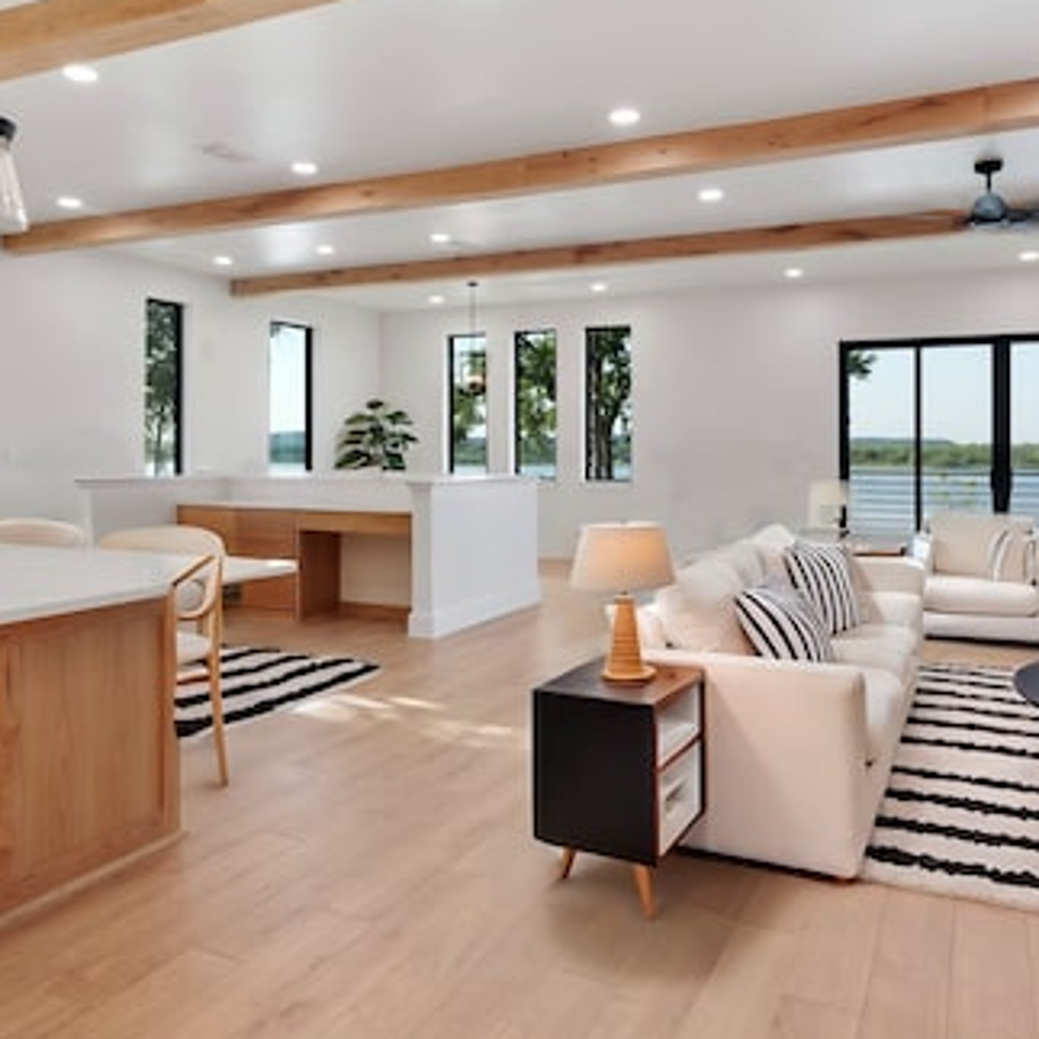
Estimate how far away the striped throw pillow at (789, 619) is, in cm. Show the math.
Edges: (739, 624), (822, 624)
True span ≈ 28.6 cm
Span in the image = 822 − 739 = 83 px
Focal length ≈ 980 px
Distance = focal length × true span ÷ span in the image = 980 × 28.6 ÷ 83 = 337.7 cm
